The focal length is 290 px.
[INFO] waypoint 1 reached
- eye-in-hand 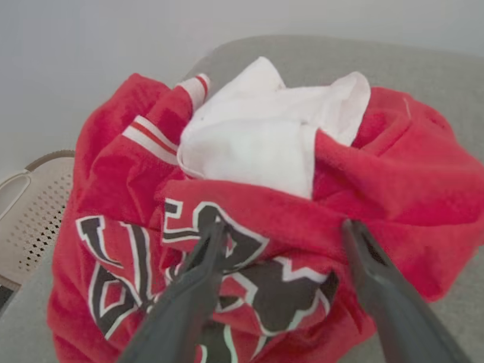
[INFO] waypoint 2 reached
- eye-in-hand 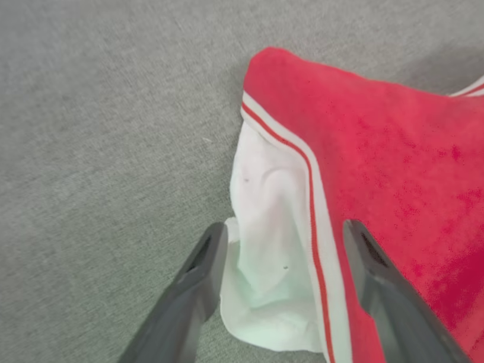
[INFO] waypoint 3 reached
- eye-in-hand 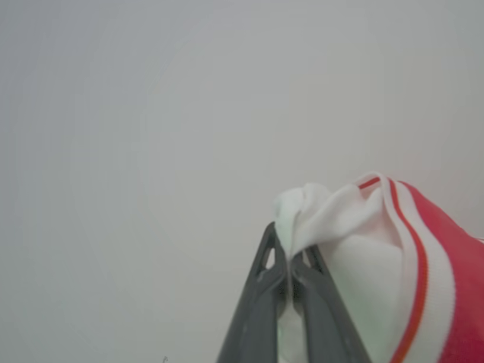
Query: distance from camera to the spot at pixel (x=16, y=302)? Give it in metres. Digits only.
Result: 0.311
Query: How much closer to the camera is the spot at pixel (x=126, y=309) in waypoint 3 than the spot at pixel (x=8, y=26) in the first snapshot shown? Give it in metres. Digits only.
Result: 0.222
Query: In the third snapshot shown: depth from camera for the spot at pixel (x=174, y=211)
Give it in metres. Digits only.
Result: 0.289
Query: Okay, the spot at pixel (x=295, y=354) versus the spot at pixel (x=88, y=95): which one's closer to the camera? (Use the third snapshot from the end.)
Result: spot at pixel (x=295, y=354)
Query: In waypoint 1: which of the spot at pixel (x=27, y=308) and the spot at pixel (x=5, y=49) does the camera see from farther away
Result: spot at pixel (x=5, y=49)
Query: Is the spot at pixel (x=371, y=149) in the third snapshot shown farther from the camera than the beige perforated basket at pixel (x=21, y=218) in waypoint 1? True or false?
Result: False
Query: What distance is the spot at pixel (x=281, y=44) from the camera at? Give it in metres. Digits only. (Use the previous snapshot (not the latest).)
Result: 0.179
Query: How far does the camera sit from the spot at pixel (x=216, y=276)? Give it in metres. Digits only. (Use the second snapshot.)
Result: 0.087
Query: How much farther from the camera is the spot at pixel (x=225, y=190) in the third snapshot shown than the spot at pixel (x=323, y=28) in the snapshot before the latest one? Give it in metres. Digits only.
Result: 0.102
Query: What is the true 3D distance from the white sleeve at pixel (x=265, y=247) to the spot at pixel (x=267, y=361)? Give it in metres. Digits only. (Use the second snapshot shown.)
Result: 0.063
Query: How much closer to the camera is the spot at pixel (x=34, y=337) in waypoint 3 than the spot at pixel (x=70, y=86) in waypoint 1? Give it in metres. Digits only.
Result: 0.326
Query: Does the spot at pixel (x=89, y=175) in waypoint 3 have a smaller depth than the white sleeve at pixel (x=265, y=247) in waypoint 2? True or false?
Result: False
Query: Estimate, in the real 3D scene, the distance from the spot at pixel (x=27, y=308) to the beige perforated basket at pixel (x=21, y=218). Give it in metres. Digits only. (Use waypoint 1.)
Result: 0.494
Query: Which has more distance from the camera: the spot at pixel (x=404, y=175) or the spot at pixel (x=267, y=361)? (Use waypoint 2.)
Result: spot at pixel (x=267, y=361)
